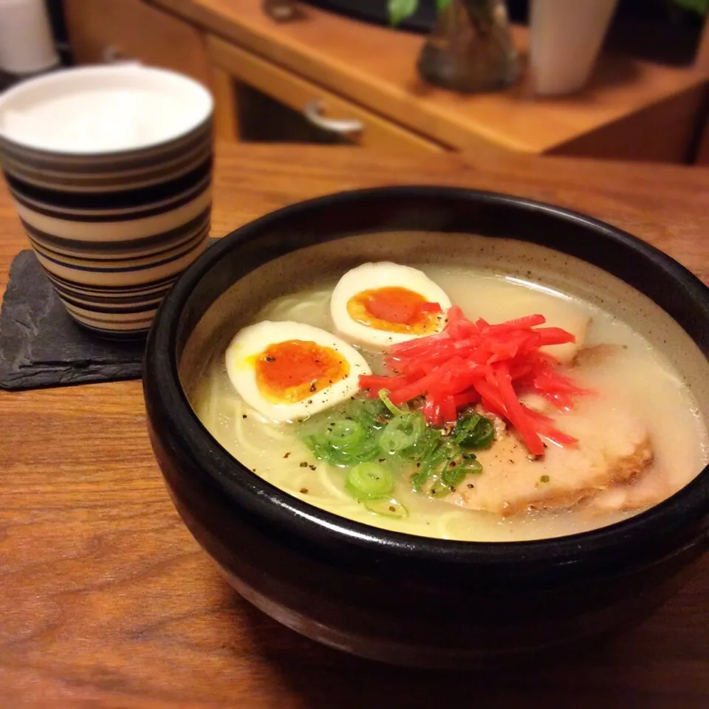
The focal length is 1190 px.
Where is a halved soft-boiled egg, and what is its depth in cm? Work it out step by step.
Position in the image: (292, 369)
Opposite edges: (226, 362), (369, 374)
Apparent span = sqrt((369 - 226)**2 + (374 - 362)**2) = 144 px
Real span ~ 5.4 cm
Depth = focal length * real span / apparent span = 1190 * 5.4 / 144 = 44.6 cm
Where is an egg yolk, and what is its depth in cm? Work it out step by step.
Position in the image: (298, 370)
Opposite edges: (256, 376), (348, 362)
Apparent span = sqrt((348 - 256)**2 + (376 - 362)**2) = 93 px
Real span ~ 3.5 cm
Depth = focal length * real span / apparent span = 1190 * 3.5 / 93 = 44.8 cm
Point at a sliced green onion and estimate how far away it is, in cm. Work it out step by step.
Position in the image: (369, 481)
Opposite edges: (345, 483), (393, 480)
Apparent span = sqrt((393 - 345)**2 + (483 - 480)**2) = 48 px
Real span ~ 1.6 cm
Depth = focal length * real span / apparent span = 1190 * 1.6 / 48 = 39.7 cm
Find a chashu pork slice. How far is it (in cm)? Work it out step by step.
Position in the image: (559, 465)
Opposite edges: (450, 502), (646, 431)
Apparent span = sqrt((646 - 450)**2 + (502 - 431)**2) = 208 px
Real span ~ 7.3 cm
Depth = focal length * real span / apparent span = 1190 * 7.3 / 208 = 41.8 cm
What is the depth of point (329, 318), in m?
0.479
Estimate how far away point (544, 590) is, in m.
0.330
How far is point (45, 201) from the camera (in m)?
0.456
